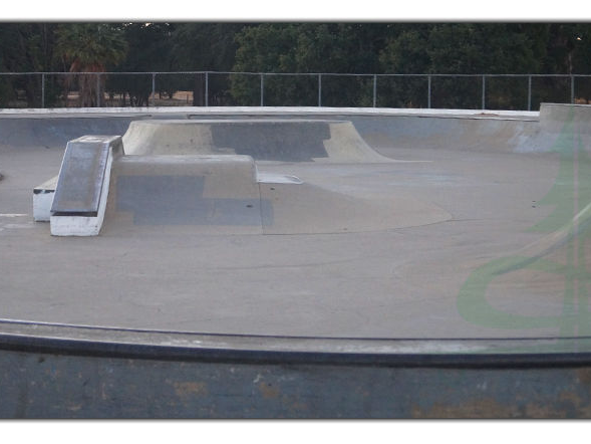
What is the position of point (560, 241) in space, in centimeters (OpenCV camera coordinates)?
(222, 16, 698)

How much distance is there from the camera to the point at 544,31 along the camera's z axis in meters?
42.0

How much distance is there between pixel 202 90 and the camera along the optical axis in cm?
5449

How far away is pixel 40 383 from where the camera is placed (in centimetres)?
447

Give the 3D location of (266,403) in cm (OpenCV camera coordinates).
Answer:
(-15, 92, 428)

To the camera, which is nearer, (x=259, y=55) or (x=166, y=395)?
(x=166, y=395)

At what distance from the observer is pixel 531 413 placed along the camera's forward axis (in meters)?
4.21

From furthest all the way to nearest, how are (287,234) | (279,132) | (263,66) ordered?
(263,66)
(279,132)
(287,234)

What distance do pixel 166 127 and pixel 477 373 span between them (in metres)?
14.7

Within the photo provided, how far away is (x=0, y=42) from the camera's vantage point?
2074 inches

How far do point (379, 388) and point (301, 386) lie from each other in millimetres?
396

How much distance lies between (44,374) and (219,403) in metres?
0.96

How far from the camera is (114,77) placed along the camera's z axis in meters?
54.3

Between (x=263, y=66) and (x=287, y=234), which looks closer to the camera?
(x=287, y=234)

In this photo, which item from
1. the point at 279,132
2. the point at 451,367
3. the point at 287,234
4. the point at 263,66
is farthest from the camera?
the point at 263,66

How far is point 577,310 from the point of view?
571 cm

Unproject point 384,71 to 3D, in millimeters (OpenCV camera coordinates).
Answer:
(4584, -7697, 42927)

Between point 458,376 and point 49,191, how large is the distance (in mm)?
7428

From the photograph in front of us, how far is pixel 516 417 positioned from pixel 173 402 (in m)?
1.75

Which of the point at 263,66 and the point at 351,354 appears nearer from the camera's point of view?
the point at 351,354

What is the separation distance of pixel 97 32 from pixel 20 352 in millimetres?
45367

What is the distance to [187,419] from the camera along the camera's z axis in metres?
4.32

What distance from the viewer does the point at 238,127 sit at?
745 inches
